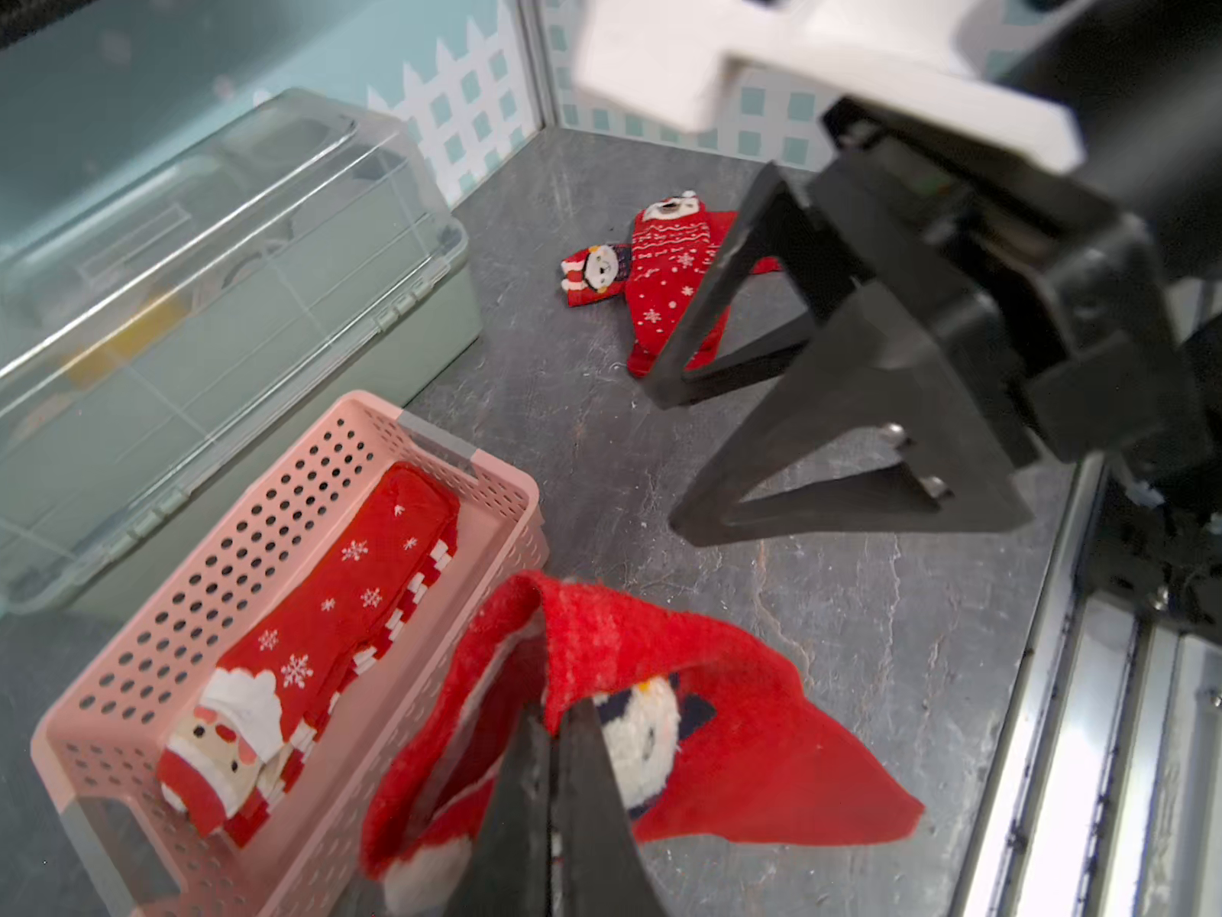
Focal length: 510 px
If the photo is cropped starting at the upper edge, would the red snowflake sock at pixel (655,269) be removed before the Santa sock at pixel (237,746)?
Yes
Which would be the incorrect pick if the instruction was 'take the one on the right in this view', the red snowflake sock at pixel (655,269) or the Santa sock at pixel (237,746)?
The Santa sock
For someone being photographed and looking back at this camera, is the pink perforated basket at pixel (100,733) on their left or right?
Right
If the arm swaps the places of the Santa sock at pixel (237,746) and the red snowflake sock at pixel (655,269), which way does the Santa sock at pixel (237,746) travel in the image, left or right?
Right
If the red snowflake sock at pixel (655,269) and the Santa sock at pixel (237,746) swapped places, would the red snowflake sock at pixel (655,269) end up farther from the camera than it is now?
No
